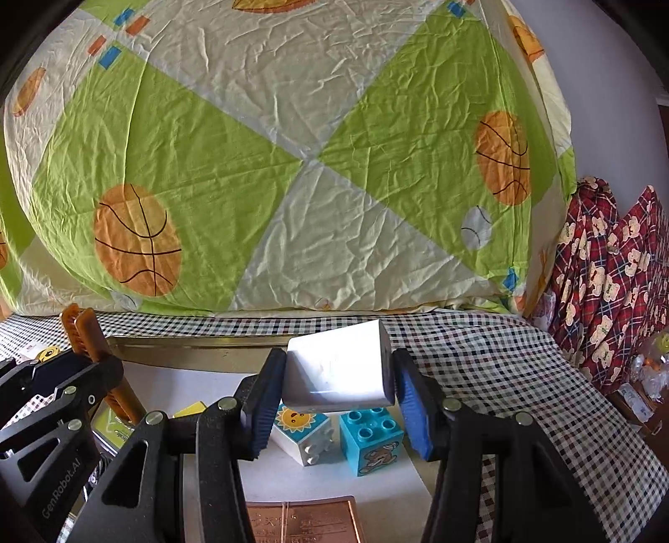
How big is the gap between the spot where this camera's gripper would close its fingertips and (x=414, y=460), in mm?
106

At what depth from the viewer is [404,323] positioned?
348 mm

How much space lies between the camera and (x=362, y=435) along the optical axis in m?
0.137

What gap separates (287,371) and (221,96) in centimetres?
31.4

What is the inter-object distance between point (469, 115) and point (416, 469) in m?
0.432

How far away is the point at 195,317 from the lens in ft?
1.144

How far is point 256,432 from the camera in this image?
0.071 m

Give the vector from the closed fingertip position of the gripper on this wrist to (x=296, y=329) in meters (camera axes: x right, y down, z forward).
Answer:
(-0.055, 0.019, 0.205)

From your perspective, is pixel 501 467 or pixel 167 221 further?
pixel 167 221

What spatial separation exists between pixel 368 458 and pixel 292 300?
0.792ft

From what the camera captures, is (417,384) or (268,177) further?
(268,177)

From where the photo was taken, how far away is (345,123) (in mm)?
266

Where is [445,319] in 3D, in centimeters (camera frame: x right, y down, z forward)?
(16.0, 4.7, 35.4)

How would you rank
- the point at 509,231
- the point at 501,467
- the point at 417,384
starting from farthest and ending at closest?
the point at 509,231 > the point at 417,384 > the point at 501,467

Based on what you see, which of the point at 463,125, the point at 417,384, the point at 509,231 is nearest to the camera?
the point at 417,384

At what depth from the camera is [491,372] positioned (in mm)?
255

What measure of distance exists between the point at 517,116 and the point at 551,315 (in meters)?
0.417

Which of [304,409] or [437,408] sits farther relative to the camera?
[304,409]

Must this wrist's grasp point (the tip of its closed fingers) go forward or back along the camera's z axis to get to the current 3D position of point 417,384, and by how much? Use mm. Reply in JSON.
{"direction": "back", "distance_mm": 43}

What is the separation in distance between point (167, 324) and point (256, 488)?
0.950 feet

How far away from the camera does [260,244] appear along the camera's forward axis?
0.987 feet

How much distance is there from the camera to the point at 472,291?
38.0cm

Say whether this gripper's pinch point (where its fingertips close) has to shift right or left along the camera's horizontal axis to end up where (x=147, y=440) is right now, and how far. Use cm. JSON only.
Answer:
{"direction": "left", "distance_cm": 5.9}

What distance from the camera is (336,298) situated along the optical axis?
0.351 metres

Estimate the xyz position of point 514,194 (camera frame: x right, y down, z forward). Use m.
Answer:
(0.290, -0.153, 0.327)

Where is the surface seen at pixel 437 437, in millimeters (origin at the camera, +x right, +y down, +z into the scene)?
(31, 46, 65)

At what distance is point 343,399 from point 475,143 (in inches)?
15.22
